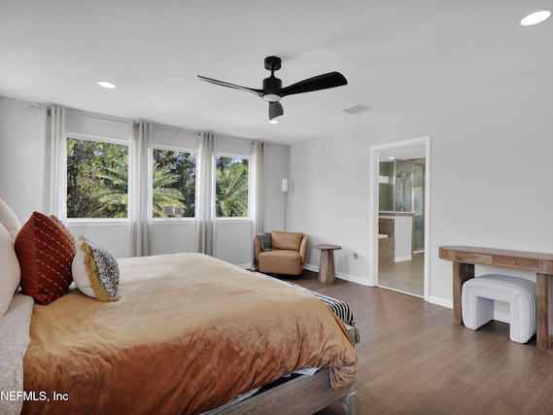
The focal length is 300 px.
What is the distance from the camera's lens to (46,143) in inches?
157

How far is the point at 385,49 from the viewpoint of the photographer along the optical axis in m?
2.52

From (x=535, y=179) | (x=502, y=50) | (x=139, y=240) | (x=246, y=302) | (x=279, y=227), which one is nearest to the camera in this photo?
(x=246, y=302)

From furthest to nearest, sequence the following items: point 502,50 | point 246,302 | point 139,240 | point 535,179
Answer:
point 139,240
point 535,179
point 502,50
point 246,302

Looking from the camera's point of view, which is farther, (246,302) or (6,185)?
(6,185)

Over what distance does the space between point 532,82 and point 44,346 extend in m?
4.46

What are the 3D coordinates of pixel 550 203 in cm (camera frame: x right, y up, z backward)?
(274, 4, -308)

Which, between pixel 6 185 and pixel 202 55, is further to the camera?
pixel 6 185

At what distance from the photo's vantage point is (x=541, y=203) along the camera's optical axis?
10.3 ft

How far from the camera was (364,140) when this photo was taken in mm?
4963

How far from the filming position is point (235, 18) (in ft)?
6.95

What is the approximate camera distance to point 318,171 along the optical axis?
584cm

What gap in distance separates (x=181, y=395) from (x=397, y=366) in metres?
1.83

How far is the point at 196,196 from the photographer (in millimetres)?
5300

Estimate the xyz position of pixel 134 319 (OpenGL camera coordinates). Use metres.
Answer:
(-0.65, -0.51, -1.38)

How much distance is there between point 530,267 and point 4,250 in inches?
148

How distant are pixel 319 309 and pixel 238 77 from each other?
2392mm

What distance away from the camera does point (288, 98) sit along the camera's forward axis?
3.70 meters

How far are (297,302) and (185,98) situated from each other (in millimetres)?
3028

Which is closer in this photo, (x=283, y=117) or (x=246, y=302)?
(x=246, y=302)

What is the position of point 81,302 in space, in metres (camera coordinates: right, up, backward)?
(-1.01, -0.49, -1.55)

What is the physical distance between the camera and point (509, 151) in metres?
3.37

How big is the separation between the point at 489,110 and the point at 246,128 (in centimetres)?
337
